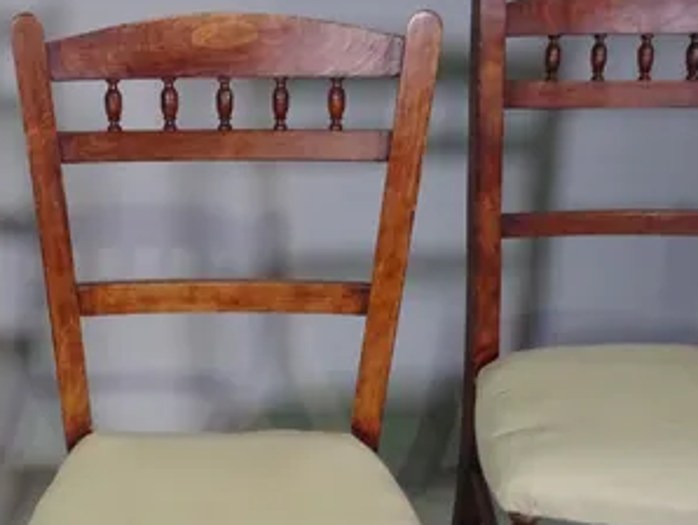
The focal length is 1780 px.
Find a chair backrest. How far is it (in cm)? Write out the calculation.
Location: (228, 144)
Opposite edges: (36, 181), (425, 144)
Span in pixels = sqrt((425 - 36)**2 + (181 - 144)**2) = 391 px
Physical span ~ 38.3 cm
Distance = focal length * physical span / span in pixels = 1780 * 38.3 / 391 = 174.4 cm
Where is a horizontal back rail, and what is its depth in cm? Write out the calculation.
Location: (226, 48)
Opposite edges: (48, 52), (404, 48)
Span in pixels = sqrt((404 - 48)**2 + (52 - 48)**2) = 356 px
Physical span ~ 34.7 cm
Distance = focal length * physical span / span in pixels = 1780 * 34.7 / 356 = 173.5 cm
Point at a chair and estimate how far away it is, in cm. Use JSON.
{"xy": [221, 498], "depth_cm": 171.5}
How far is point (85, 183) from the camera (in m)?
2.272
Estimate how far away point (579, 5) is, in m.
1.853
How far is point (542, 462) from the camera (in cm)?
173.7
